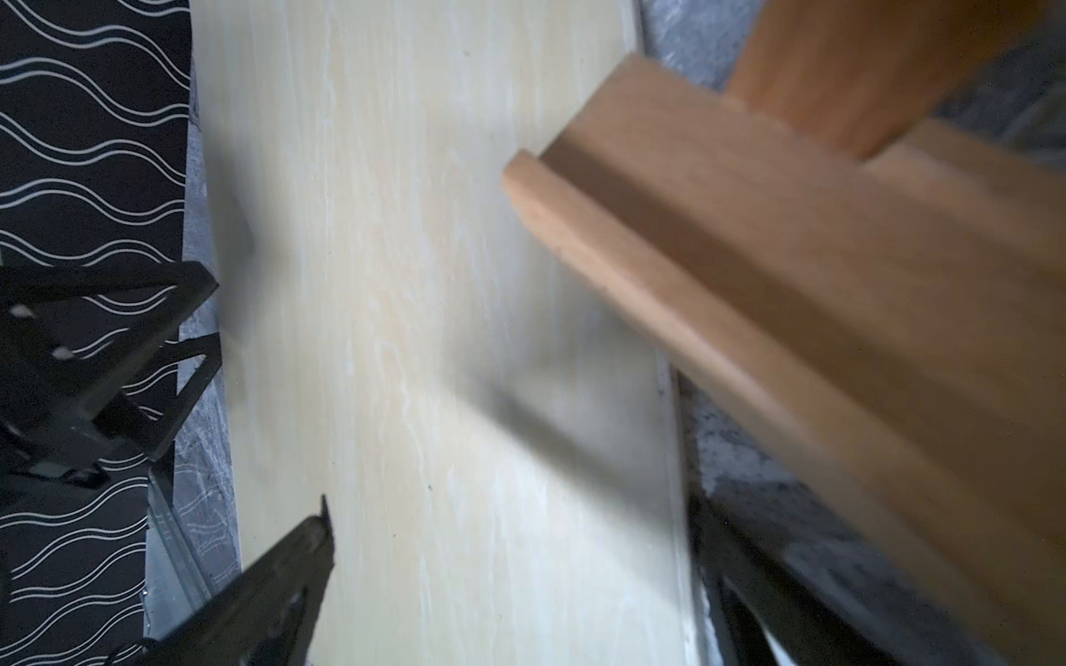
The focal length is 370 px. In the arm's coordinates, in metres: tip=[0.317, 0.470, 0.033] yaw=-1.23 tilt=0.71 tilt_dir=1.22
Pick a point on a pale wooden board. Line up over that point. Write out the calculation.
Pale wooden board: pixel (442, 389)
Going straight down, the gripper lands at: (556, 503)
Error right in the picture ≈ -0.047 m
Error up in the picture ≈ 0.027 m
Picture right, in the arm's axes = (cos(yaw), sin(yaw)) = (cos(-1.23), sin(-1.23)) = (0.334, -0.942)
Picture up, in the arm's axes = (-sin(yaw), cos(yaw)) = (0.942, 0.334)
Move = error right · picture right + error up · picture up = -0.047 · (0.334, -0.942) + 0.027 · (0.942, 0.334) = (0.010, 0.053) m
Target = tip + move = (0.317, 0.470) + (0.010, 0.053) = (0.327, 0.523) m
Distance to move = √(0.010² + 0.053²) = 0.054 m
Already lined up (within 0.02 m)? 0.054 ≥ 0.02, so no
